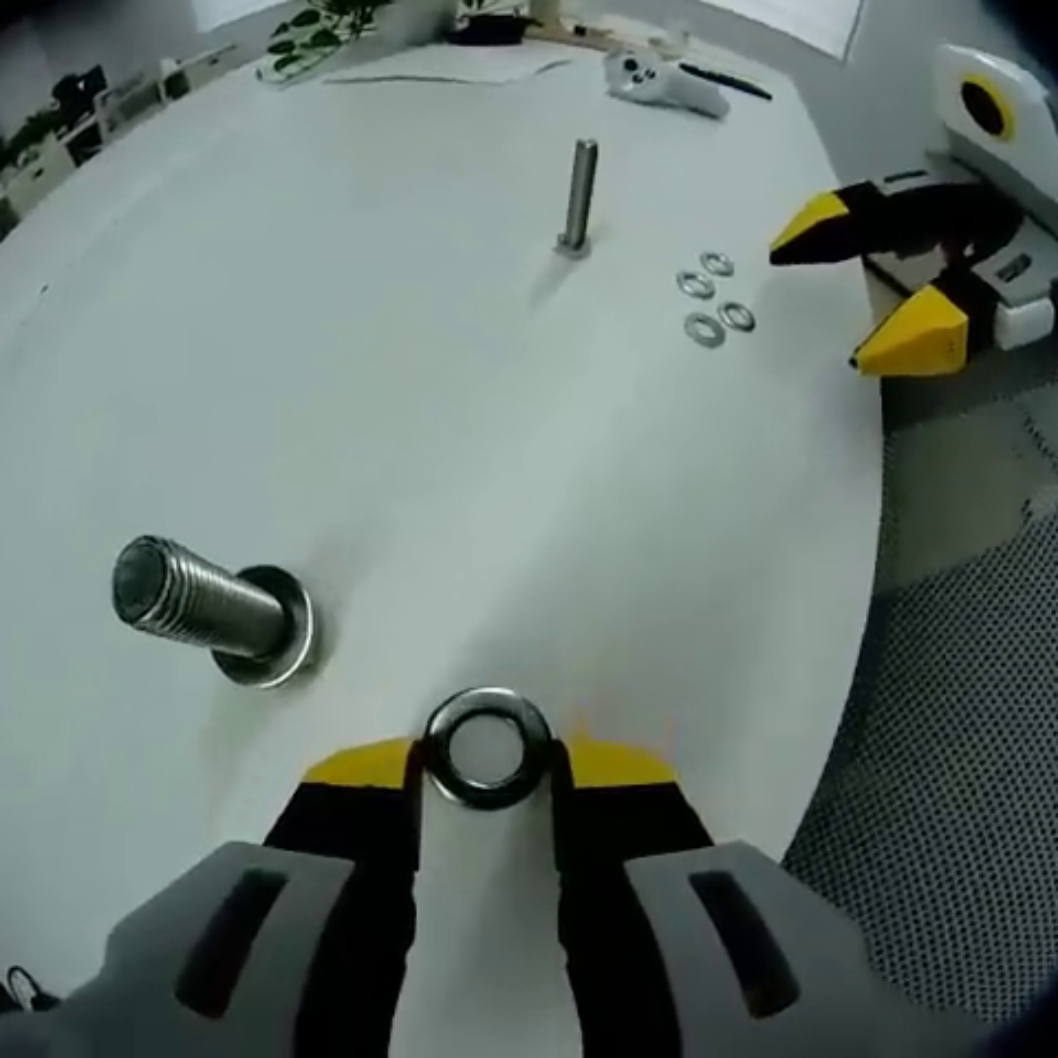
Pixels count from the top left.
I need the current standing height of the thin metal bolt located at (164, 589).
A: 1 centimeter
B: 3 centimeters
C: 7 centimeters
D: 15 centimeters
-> C
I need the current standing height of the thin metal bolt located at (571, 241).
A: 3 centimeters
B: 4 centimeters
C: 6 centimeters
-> C
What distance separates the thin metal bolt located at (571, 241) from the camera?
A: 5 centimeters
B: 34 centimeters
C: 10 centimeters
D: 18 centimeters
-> D
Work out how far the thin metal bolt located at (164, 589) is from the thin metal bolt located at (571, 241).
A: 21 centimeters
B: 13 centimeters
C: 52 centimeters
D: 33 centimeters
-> A
